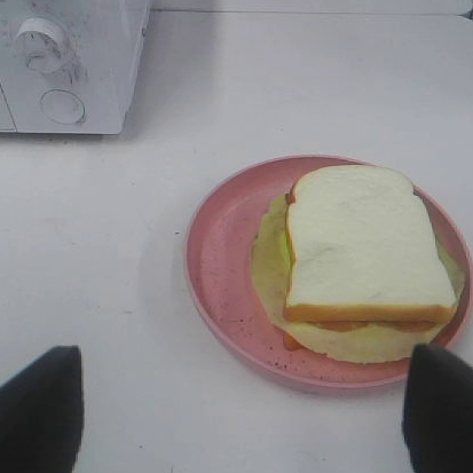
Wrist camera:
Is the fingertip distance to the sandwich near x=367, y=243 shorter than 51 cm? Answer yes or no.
yes
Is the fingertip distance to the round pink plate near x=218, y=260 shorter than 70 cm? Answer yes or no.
yes
